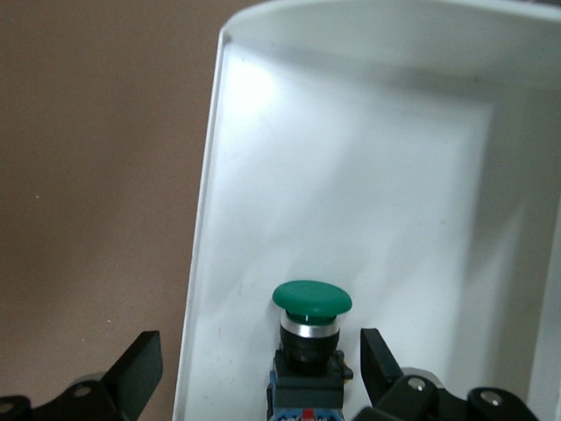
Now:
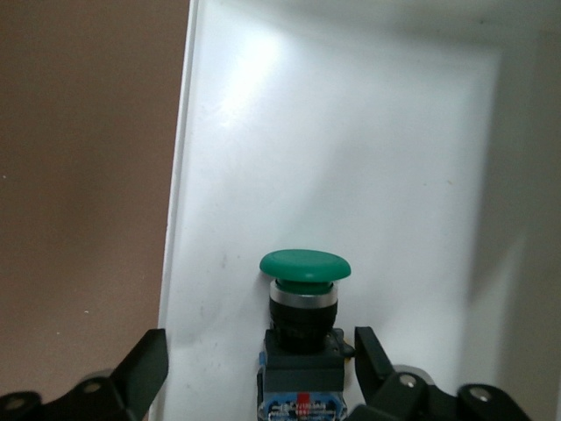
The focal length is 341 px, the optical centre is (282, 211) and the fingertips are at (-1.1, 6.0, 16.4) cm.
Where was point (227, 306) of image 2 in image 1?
[241, 328]
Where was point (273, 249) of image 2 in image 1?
[284, 280]
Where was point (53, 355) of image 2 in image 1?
[77, 359]
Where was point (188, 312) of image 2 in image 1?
[207, 332]
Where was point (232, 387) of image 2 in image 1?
[245, 399]
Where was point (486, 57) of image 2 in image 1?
[480, 106]
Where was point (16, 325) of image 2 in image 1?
[44, 331]
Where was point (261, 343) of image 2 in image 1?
[271, 362]
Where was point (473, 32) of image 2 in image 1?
[468, 88]
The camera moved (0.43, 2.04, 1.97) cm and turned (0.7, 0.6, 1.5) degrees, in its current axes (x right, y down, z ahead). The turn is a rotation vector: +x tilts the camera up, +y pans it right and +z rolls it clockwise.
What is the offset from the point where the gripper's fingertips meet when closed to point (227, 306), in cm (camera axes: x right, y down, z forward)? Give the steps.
In image 1: (241, 328)
Lens distortion: small
Corrected for the turn = (241, 328) rotated by (-0.7, -0.6, -1.5) degrees = (240, 334)
Parallax in y = 334 - 306 = 28 px
Pixels from centre = 334 - 211 = 123 px
Depth = (focal length * move down - pixels from centre * move ahead) / parallax = (341 * 2.04 - 123 * 1.97) / 28 = (695.64 - 242.31) / 28 = 453.33 / 28 = 16.2 cm
Right of the camera = (x - centre x) * depth / focal length = (227 - 282) * 16.2 / 341 = -2.6 cm
Down from the camera = (y - centre y) * depth / focal length = (306 - 211) * 16.2 / 341 = 4.5 cm
Offset = (right, down, depth) - fingertips = (-2.6, 4.5, 16.2) - (-1.1, 6.0, 16.4) = (-1.5, -1.5, -0.2) cm
Is that point where the fingertips would close? maybe
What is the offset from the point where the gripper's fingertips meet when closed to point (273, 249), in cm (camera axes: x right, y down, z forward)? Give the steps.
In image 1: (284, 280)
Lens distortion: small
Corrected for the turn = (284, 280) rotated by (-0.7, -0.6, -1.5) degrees = (282, 284)
Parallax in y = 284 - 249 = 35 px
Pixels from centre = 284 - 211 = 73 px
Depth = (focal length * move down - pixels from centre * move ahead) / parallax = (341 * 2.04 - 73 * 1.97) / 35 = (695.64 - 143.81) / 35 = 551.83 / 35 = 15.8 cm
Right of the camera = (x - centre x) * depth / focal length = (273 - 282) * 15.8 / 341 = -0.4 cm
Down from the camera = (y - centre y) * depth / focal length = (249 - 211) * 15.8 / 341 = 1.8 cm
Offset = (right, down, depth) - fingertips = (-0.4, 1.8, 15.8) - (-1.1, 6.0, 16.4) = (0.7, -4.2, -0.6) cm
Is that point where the fingertips would close? no
